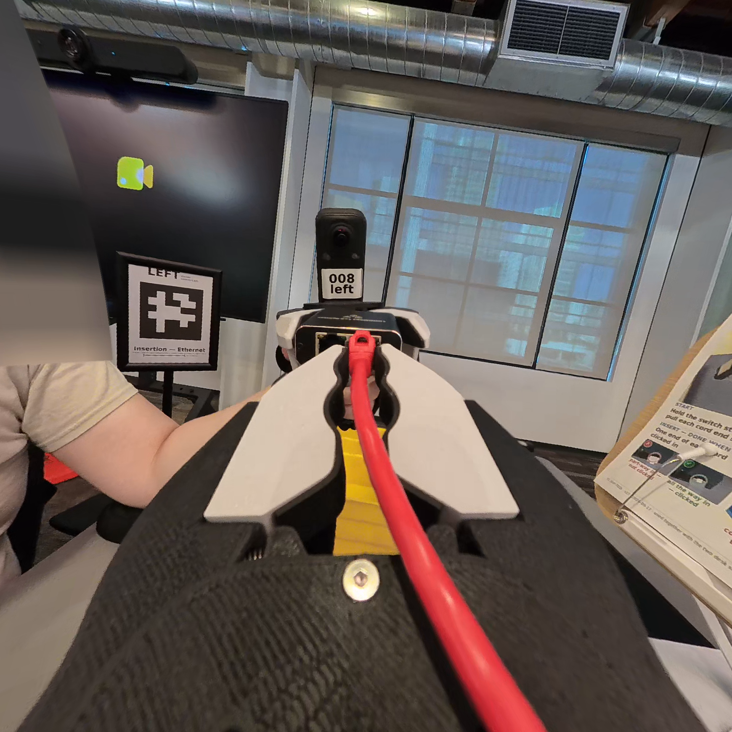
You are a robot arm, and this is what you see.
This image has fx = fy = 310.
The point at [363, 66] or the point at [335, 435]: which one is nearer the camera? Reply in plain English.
The point at [335, 435] is in front.
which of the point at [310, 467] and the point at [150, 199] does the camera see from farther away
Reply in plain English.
The point at [150, 199], I'd say.
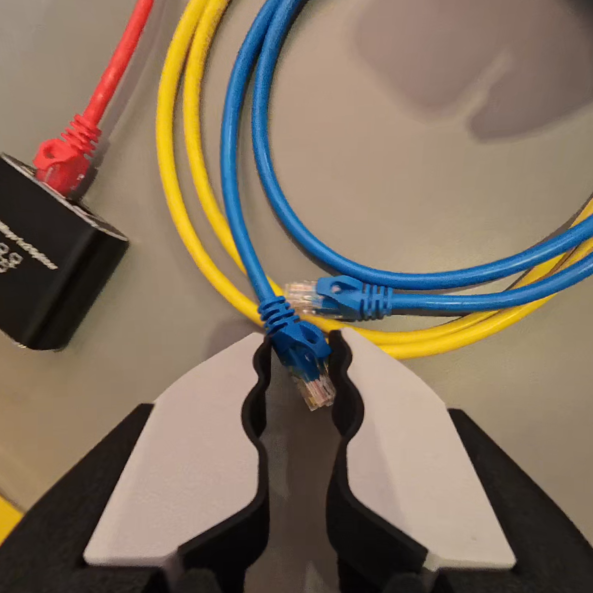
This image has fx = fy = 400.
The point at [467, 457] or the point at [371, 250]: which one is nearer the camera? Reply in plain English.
The point at [467, 457] is in front.
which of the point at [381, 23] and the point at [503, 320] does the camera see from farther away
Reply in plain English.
The point at [381, 23], I'd say.
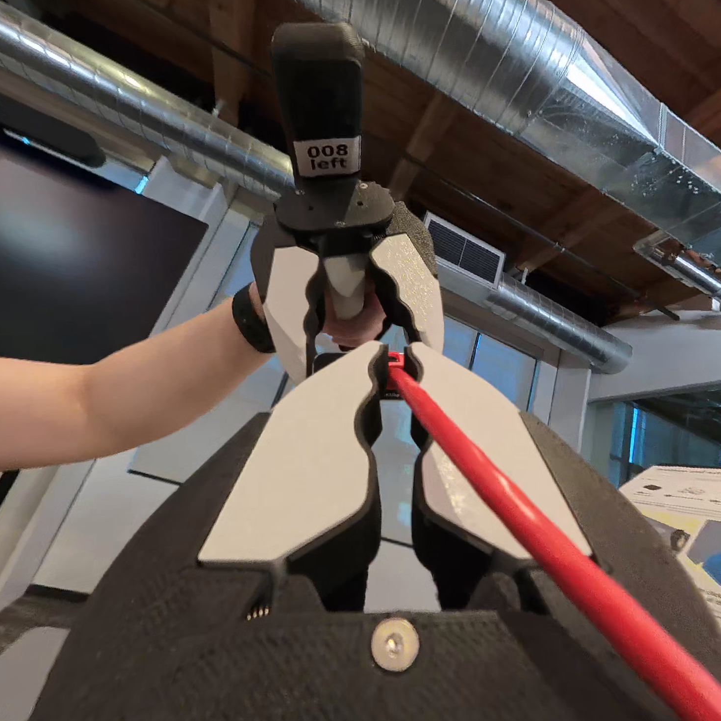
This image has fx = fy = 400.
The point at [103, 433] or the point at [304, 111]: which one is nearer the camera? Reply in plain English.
The point at [304, 111] is in front.
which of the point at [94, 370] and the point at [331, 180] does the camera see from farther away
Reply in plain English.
The point at [94, 370], I'd say.
